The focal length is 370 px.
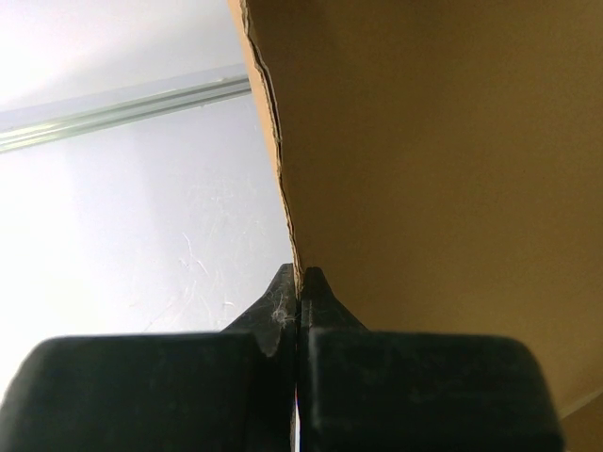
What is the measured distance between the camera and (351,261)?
17.1 cm

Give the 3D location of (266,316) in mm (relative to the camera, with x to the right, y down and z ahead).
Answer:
(-9, 22, 92)

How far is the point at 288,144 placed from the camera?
155mm

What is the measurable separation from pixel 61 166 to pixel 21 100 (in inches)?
5.12

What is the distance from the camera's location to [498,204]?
0.601ft

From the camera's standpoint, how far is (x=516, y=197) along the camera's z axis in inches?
7.27

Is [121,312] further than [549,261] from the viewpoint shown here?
Yes

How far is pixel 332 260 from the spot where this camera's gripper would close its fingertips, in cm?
2.5

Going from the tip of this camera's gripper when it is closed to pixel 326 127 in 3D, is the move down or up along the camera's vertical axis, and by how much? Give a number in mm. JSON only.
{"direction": "up", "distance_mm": 60}

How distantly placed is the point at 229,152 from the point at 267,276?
0.271 metres

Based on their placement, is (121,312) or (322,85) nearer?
(322,85)

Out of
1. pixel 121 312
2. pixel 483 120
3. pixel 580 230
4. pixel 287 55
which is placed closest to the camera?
pixel 287 55

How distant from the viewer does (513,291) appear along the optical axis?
0.193 m

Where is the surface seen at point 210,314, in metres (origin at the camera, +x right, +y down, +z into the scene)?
(-0.165, 0.157, 0.664)

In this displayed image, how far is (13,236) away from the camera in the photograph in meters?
0.674

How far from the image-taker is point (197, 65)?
73.2cm

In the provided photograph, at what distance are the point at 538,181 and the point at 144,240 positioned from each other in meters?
0.659

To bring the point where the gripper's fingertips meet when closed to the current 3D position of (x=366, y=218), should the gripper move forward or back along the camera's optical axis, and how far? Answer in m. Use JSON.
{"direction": "forward", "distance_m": 0.020}

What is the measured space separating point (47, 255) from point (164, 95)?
1.253 ft

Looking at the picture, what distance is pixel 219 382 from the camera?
0.032 m

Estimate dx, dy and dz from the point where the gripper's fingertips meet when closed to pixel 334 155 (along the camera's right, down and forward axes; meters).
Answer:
(0.017, -0.049, 0.013)

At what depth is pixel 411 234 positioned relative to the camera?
17.6 centimetres

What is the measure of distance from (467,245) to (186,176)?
64.8 cm

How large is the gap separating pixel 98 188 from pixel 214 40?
0.362 meters

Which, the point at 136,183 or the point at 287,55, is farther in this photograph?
the point at 136,183

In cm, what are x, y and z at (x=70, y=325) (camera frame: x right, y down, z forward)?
(-40.8, 17.2, 64.3)

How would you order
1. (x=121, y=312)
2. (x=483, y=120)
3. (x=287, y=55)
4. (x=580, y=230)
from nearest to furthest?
(x=287, y=55), (x=483, y=120), (x=580, y=230), (x=121, y=312)
